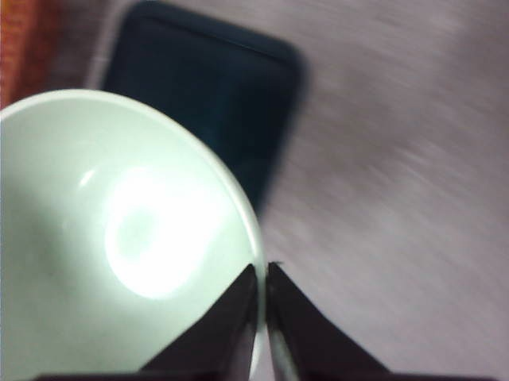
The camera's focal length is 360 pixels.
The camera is 278 millimeters above the table.
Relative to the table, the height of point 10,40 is 63 millimeters.
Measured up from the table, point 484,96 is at 0 millimeters.
